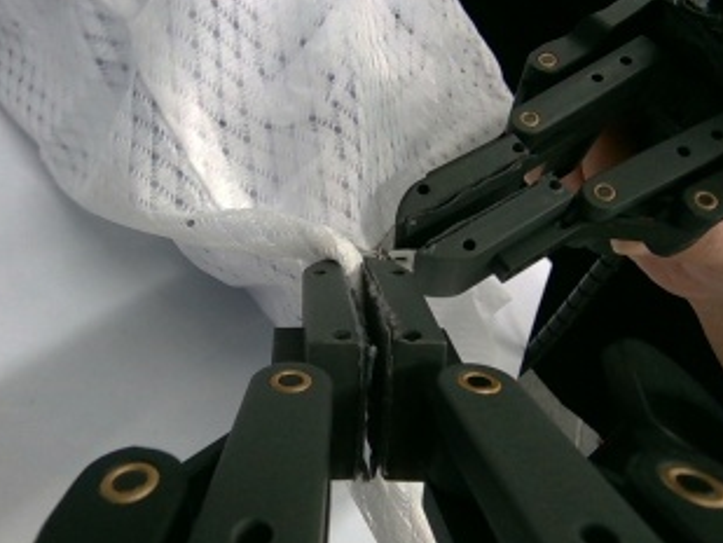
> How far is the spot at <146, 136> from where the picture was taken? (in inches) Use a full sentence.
The spot at <146, 136> has a depth from the camera of 5.9 in.
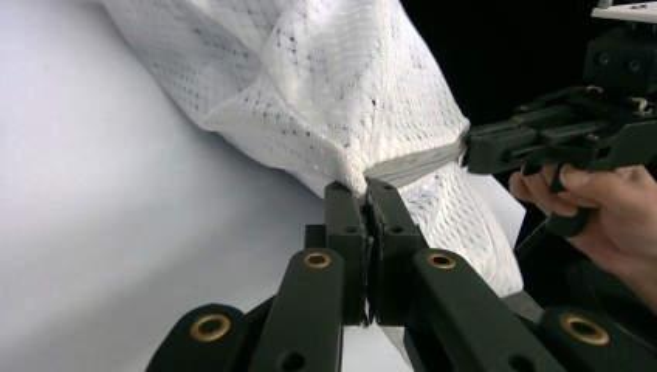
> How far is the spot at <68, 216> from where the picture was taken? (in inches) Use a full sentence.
The spot at <68, 216> has a depth from the camera of 5.8 in.
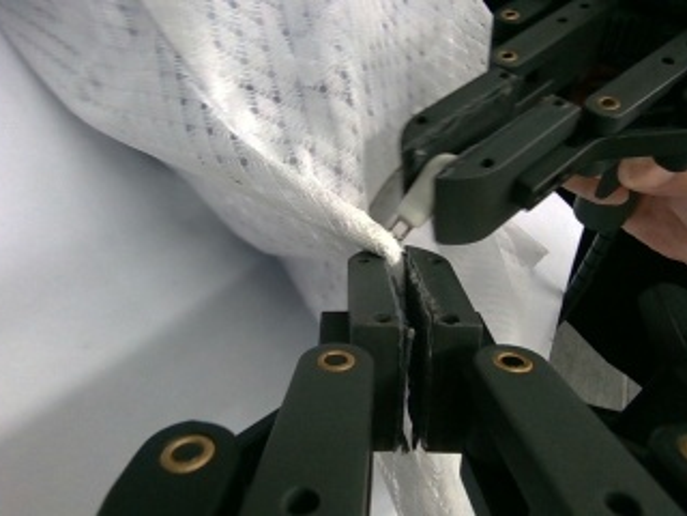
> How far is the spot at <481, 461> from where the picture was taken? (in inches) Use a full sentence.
The spot at <481, 461> has a depth from the camera of 2.7 in.
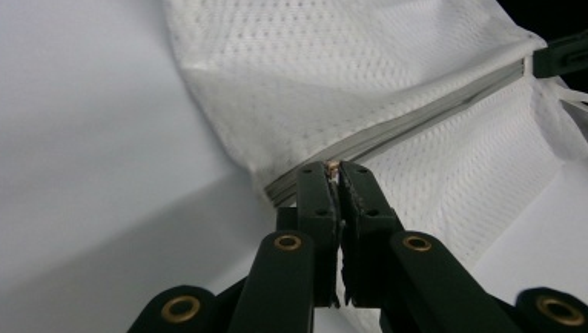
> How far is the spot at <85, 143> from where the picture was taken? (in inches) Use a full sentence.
The spot at <85, 143> has a depth from the camera of 4.6 in.
